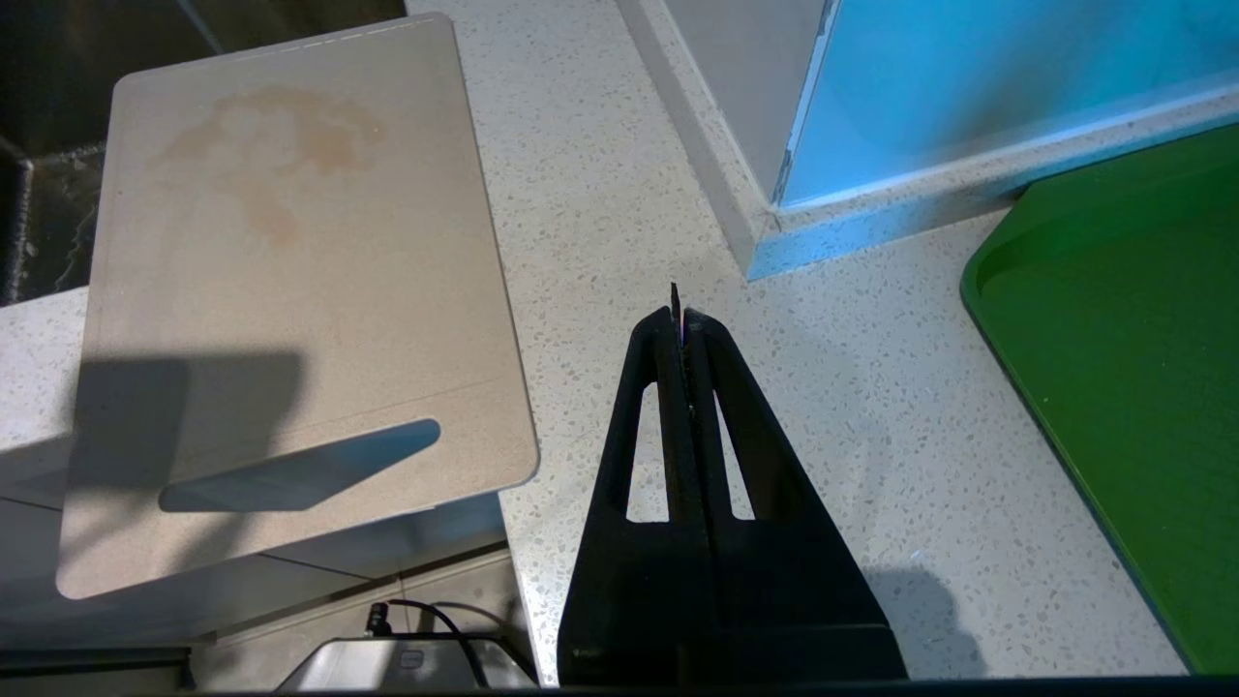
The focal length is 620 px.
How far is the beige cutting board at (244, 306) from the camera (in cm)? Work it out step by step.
True span ≈ 25.8 cm
Opposite edges: (84, 340), (498, 255)
Span in pixels = √((498 - 84)² + (340 - 255)²) = 423 px
Depth = focal length × true span / span in pixels = 620 × 25.8 / 423 = 37.8 cm
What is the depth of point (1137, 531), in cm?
31.0
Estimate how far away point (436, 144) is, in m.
0.429
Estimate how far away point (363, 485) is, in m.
0.335
